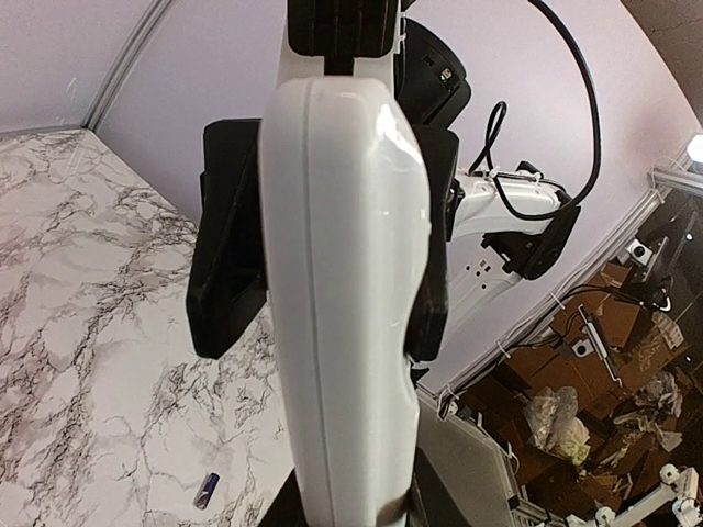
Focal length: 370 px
[request] distance pixel <650, 479> and pixel <103, 402>
(1) 124.7 cm
(2) 234.3 cm
(3) 440.0 cm
[reply] (3)
[request] dist pixel <633, 475> to pixel <151, 312>?
(1) 197.6 cm
(2) 412.4 cm
[reply] (2)
[request] Depth check: is pixel <103, 402> in front of pixel <403, 486> from the camera's point of view?
(1) No
(2) Yes
[reply] (1)
[request] What depth does the camera see pixel <633, 475> at?
(1) 254.9 cm
(2) 120.9 cm
(3) 57.3 cm
(4) 537.4 cm
[reply] (1)
